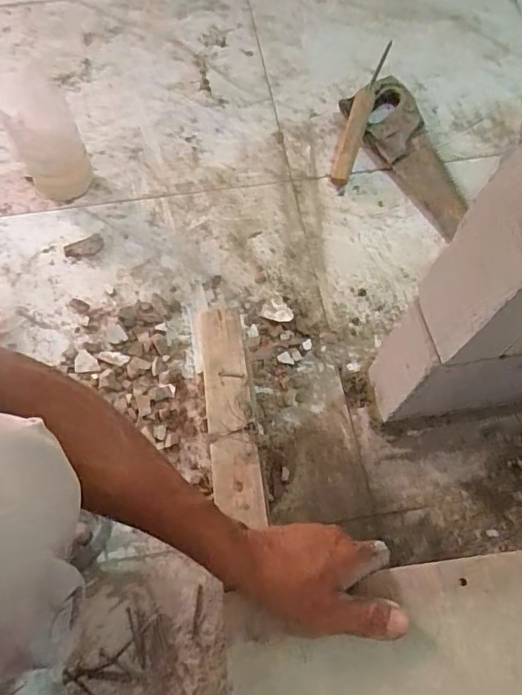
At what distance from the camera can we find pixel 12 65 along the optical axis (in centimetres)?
87.1

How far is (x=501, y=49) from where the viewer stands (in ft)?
2.90

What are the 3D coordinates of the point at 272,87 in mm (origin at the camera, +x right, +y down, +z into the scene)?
(20, -443, 877)

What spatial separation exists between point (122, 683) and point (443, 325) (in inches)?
18.42

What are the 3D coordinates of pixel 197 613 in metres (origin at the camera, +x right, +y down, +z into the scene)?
(-0.066, 0.278, 0.538)

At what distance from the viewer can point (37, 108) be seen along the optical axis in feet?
2.22

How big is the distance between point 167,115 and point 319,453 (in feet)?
2.00

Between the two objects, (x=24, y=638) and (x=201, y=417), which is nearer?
(x=24, y=638)

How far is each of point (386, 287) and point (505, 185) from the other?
0.40m

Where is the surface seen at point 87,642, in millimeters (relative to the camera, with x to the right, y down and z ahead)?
(-179, 305, 531)

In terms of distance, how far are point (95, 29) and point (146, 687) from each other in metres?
1.02

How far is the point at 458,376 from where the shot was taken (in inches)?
18.46

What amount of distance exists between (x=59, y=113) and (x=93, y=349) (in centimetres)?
30.4

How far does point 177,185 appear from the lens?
783mm

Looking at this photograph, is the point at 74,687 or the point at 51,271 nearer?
the point at 74,687

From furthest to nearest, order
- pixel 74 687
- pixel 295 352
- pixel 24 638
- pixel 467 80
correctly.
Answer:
pixel 467 80, pixel 295 352, pixel 74 687, pixel 24 638

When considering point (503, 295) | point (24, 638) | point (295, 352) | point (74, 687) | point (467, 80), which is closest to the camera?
point (24, 638)

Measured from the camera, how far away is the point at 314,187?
30.94 inches

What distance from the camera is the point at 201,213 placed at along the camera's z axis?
0.77m

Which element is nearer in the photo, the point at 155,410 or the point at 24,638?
the point at 24,638

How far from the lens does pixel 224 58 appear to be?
35.34 inches

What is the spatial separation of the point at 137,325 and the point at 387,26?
2.436 ft

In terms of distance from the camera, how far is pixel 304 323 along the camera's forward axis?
0.68 meters
